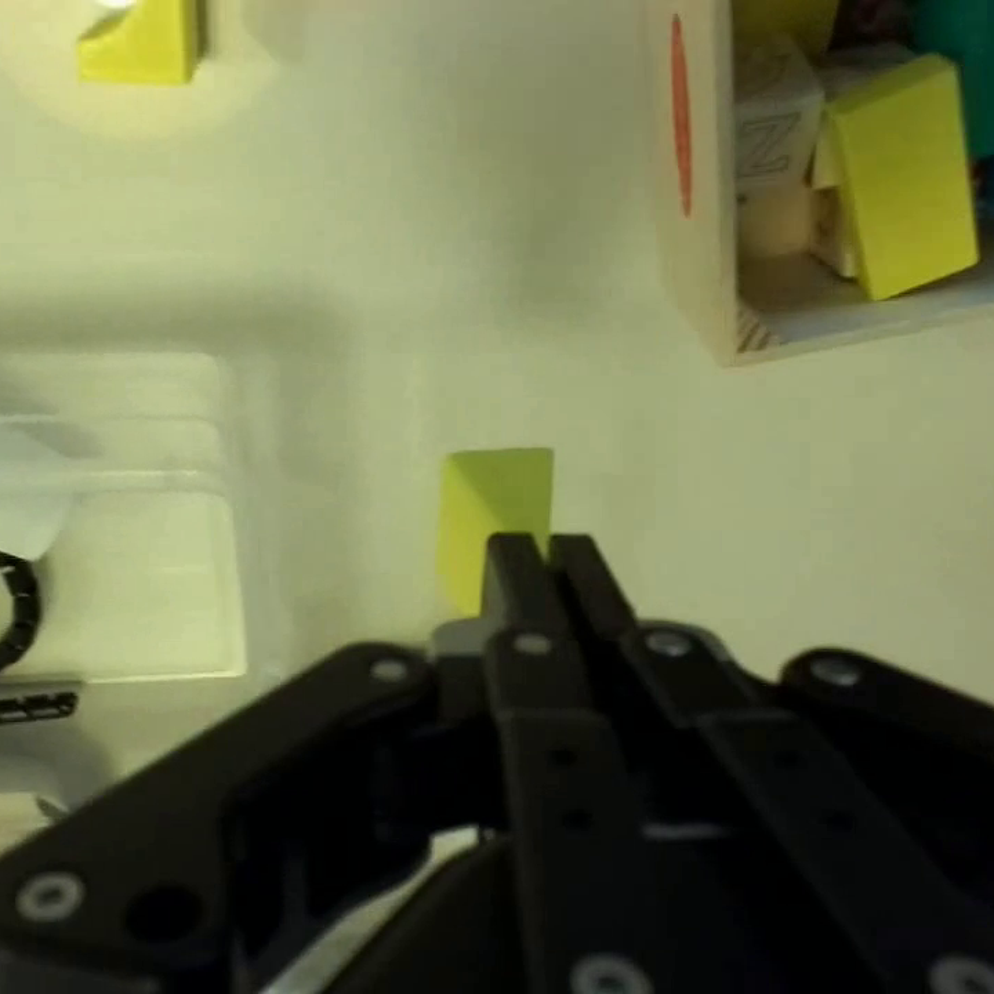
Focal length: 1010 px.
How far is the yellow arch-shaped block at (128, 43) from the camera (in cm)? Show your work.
Actual size ≈ 3.4 cm
Endpoints: (78, 43), (205, 43)
Apparent size = 205 - 78 = 127 px
Depth = focal length × actual size / apparent size = 1010 × 3.4 / 127 = 27.0 cm
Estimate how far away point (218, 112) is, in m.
0.306
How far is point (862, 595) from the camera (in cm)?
41.8
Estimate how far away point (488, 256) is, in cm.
33.3
